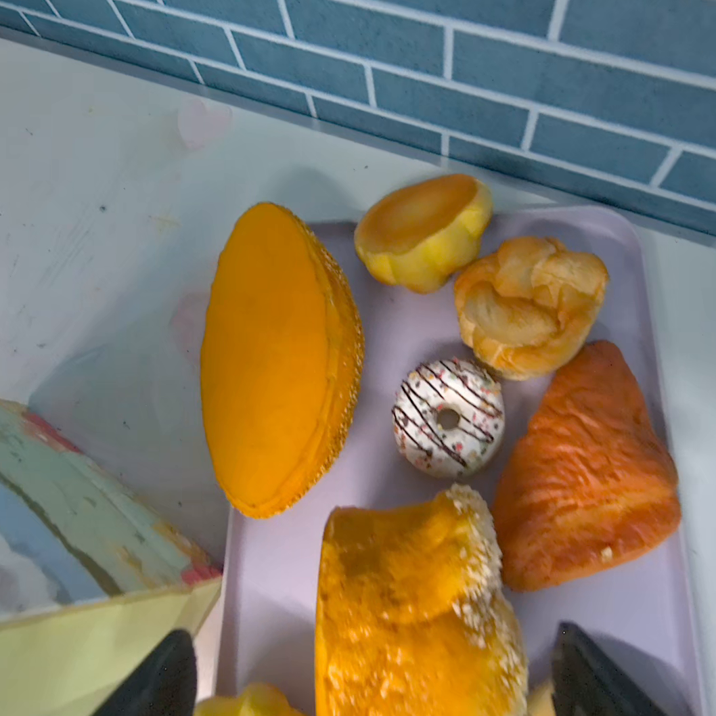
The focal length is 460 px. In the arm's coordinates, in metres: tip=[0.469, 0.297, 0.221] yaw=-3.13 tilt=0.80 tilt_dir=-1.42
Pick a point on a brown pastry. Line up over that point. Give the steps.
Brown pastry: pixel (586, 501)
Spot straight below the gripper: (392, 602)
Offset right in the picture ≈ 0.098 m
Offset up in the picture ≈ 0.042 m
Picture right, in the arm's axes = (cos(yaw), sin(yaw)) = (cos(-3.13), sin(-3.13)) = (-1.000, -0.012)
Picture up, in the arm's axes = (-sin(yaw), cos(yaw)) = (0.012, -1.000)
Move = offset right × picture right + offset up × picture up = 0.098 × (-1.000, -0.012) + 0.042 × (0.012, -1.000) = (-0.097, -0.043) m
New position = tip + move = (0.469, 0.297) + (-0.097, -0.043) = (0.372, 0.254) m
Length of the move = √((-0.097)² + (-0.043)²) = 0.106 m
Lined up before moving (within 0.02 m)? 0.106 ≥ 0.02, so no
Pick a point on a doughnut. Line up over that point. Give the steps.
Doughnut: pixel (451, 396)
Spot straight below the gripper: (392, 602)
Offset right in the picture ≈ 0.033 m
Offset up in the picture ≈ 0.101 m
Picture right, in the arm's axes = (cos(yaw), sin(yaw)) = (cos(-3.13), sin(-3.13)) = (-1.000, -0.012)
Picture up, in the arm's axes = (-sin(yaw), cos(yaw)) = (0.012, -1.000)
Move = offset right × picture right + offset up × picture up = 0.033 × (-1.000, -0.012) + 0.101 × (0.012, -1.000) = (-0.032, -0.101) m
New position = tip + move = (0.469, 0.297) + (-0.032, -0.101) = (0.437, 0.196) m
Length of the move = √((-0.032)² + (-0.101)²) = 0.106 m
Lined up before moving (within 0.02 m)? 0.106 ≥ 0.02, so no
